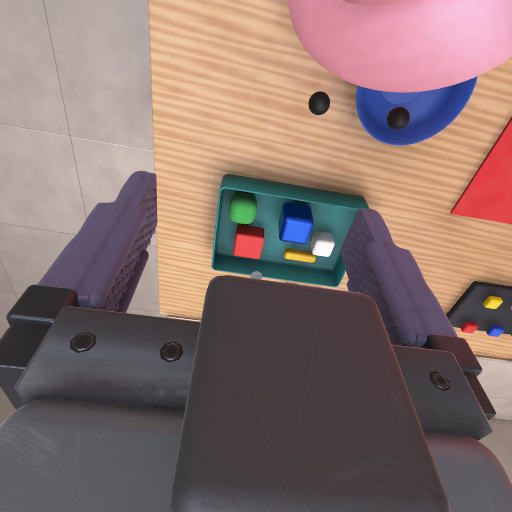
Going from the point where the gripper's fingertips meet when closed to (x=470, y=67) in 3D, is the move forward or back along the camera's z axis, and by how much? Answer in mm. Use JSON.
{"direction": "forward", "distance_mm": 29}

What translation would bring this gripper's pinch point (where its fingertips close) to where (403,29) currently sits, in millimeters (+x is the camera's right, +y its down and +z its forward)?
(76, -97, 8)

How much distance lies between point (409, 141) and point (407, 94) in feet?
0.210

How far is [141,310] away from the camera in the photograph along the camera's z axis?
75.48 inches

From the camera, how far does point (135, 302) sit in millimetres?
1874

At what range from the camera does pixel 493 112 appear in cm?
44.8

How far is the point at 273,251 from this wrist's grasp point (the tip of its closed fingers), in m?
0.454

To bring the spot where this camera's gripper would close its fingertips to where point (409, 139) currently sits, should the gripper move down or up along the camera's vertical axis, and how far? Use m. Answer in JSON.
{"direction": "up", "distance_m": 0.136}

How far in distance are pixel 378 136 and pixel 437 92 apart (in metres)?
0.094

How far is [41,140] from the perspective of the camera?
1.283m

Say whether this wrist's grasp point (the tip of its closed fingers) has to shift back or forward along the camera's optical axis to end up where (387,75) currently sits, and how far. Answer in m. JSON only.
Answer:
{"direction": "forward", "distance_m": 0.043}

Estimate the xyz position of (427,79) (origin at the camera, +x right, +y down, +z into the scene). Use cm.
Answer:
(10.6, -10.9, 19.8)

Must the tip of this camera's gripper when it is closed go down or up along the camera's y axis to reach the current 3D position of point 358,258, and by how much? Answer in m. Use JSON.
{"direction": "down", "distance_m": 0.021}

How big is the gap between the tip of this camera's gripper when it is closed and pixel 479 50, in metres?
0.151

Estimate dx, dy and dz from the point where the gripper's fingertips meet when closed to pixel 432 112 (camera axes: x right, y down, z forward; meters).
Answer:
(0.236, -0.172, 0.272)

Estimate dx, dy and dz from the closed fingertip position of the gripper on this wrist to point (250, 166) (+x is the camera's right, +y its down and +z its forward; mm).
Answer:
(-9, -122, 350)

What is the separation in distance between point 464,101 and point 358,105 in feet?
0.423

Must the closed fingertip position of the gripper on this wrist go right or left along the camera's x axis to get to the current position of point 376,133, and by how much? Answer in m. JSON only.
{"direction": "right", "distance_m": 0.160}

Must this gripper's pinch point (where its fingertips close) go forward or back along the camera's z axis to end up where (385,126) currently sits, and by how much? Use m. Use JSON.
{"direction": "forward", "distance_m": 0.285}

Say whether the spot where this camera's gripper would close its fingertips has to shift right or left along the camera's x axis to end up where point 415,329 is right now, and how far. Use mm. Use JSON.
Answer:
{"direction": "right", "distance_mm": 49}
